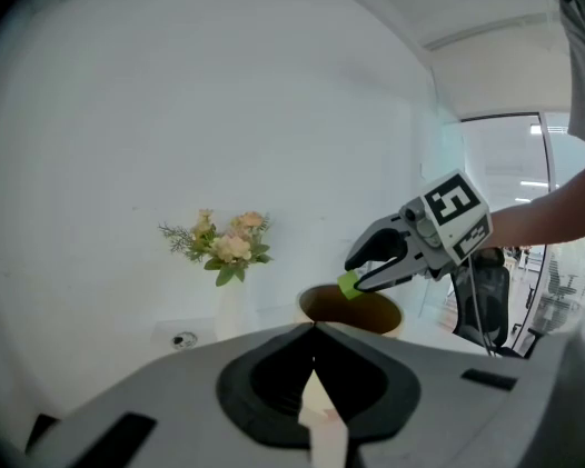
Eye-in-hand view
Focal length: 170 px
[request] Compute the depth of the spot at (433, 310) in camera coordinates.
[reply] About 121.5 centimetres from the camera.
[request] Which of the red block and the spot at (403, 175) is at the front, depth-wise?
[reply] I don't see a red block.
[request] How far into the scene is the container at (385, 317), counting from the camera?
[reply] It's 25.7 centimetres away.
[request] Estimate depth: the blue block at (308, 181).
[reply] I can't find the blue block in this picture.
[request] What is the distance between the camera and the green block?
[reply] I'd estimate 22.3 centimetres.
